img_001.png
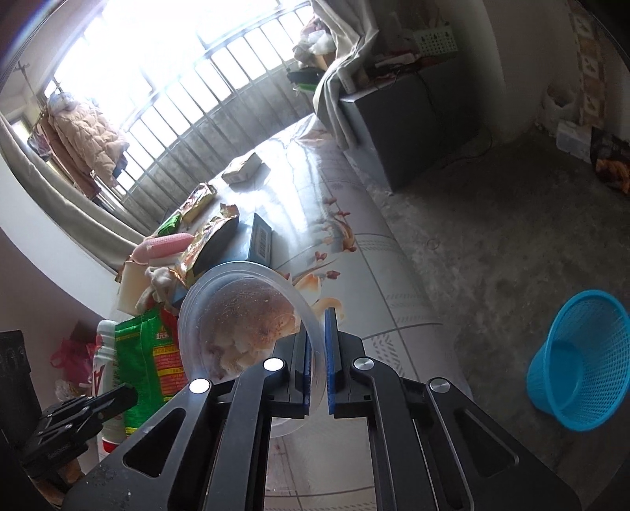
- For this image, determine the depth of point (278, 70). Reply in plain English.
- Point (278, 70) appears at a camera distance of 150.7 cm.
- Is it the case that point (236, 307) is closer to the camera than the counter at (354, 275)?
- yep
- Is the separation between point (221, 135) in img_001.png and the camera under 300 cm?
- yep
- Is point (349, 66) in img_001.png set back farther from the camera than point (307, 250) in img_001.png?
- yep
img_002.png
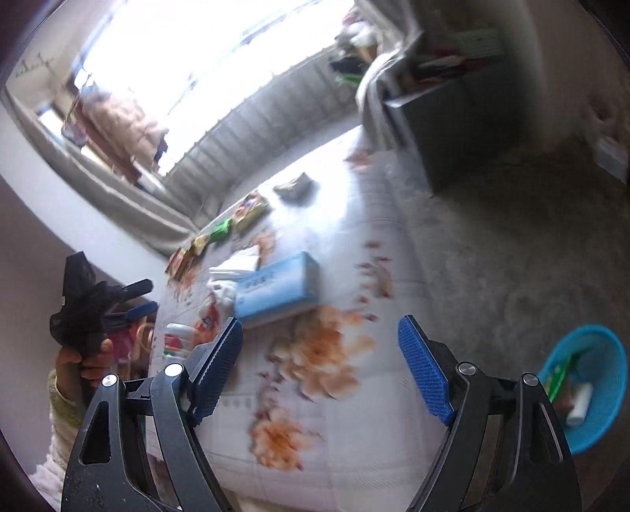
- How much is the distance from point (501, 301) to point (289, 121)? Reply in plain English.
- As the crow flies, point (501, 301) to point (289, 121) is 205.6 cm.
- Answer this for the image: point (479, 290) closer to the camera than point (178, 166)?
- yep
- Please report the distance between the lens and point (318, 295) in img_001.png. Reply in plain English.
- Point (318, 295) in img_001.png sits 18.1 cm from the camera.
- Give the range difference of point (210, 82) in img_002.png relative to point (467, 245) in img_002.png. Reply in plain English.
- The distance from the camera to point (210, 82) in img_002.png exceeds that to point (467, 245) in img_002.png by 80.7 cm.
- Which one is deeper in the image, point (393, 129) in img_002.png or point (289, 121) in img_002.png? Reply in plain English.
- For point (289, 121) in img_002.png versus point (393, 129) in img_002.png, the deeper object is point (289, 121) in img_002.png.
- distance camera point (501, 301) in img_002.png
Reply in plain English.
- The camera depth at point (501, 301) in img_002.png is 54.1 cm.
